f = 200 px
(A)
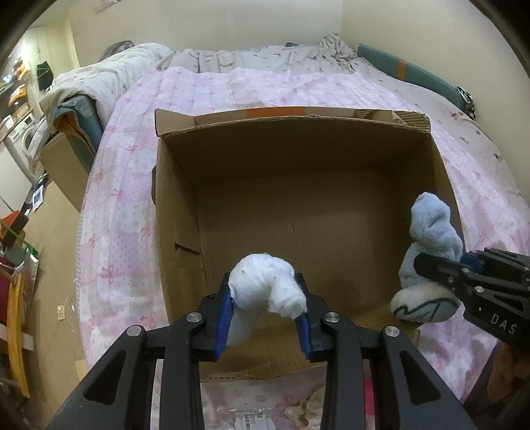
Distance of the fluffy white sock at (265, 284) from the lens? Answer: The fluffy white sock at (265, 284) sits about 9.6 centimeters away.
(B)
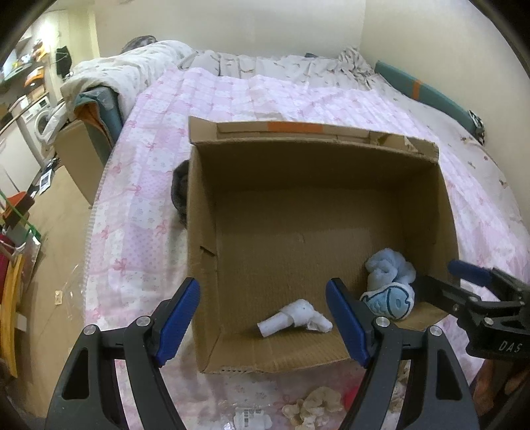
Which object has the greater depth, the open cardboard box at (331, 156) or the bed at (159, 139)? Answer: the bed
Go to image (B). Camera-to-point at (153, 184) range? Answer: The depth is 31.8 centimeters.
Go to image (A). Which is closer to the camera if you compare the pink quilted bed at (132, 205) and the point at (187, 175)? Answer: It looks like the point at (187, 175) is nearer.
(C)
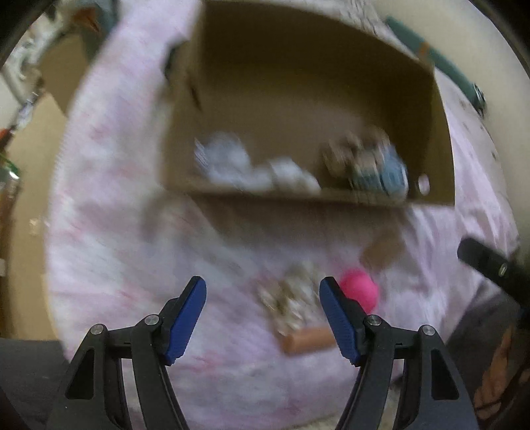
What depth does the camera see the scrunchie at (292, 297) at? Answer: About 15.6 centimeters from the camera.
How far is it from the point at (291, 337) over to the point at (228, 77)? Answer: I'd say 27.4 centimeters.
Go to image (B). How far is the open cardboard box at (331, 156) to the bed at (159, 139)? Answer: roughly 36.5 centimeters
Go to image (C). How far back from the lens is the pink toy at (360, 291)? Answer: Close to 15.3 centimeters.
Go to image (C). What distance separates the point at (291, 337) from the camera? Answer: I'd say 14.6 centimeters.
